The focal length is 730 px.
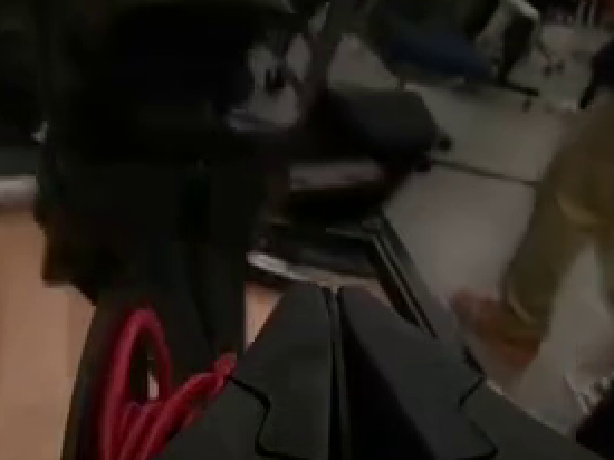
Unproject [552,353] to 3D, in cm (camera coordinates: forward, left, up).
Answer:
(233.0, -76.1, -38.4)

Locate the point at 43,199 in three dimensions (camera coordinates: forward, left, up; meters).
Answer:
(0.202, 0.075, 0.009)

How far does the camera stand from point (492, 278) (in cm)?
257.6

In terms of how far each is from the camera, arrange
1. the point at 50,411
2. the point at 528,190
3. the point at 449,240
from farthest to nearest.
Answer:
the point at 528,190 → the point at 449,240 → the point at 50,411

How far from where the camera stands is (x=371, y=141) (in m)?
0.23

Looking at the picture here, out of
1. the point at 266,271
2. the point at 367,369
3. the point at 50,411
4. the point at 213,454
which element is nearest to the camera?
the point at 213,454

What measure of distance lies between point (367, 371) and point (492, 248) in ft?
9.13

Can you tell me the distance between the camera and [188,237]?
20.4 centimetres

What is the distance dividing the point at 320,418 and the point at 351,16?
2991mm

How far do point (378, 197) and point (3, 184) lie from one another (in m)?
0.13

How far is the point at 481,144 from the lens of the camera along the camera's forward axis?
3.64m

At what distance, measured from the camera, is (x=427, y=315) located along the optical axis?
67.1cm

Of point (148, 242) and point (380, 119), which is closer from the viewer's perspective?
point (148, 242)

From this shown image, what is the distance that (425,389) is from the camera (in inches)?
2.86

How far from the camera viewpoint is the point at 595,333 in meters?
2.53

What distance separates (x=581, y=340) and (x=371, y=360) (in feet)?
8.40

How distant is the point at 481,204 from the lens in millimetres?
3086

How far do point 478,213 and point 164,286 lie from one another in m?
2.91

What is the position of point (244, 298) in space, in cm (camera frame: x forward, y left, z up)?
(20.6, 1.8, -1.9)

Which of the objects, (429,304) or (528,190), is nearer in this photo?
(429,304)

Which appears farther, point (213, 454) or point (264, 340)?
point (264, 340)

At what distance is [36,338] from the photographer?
492mm
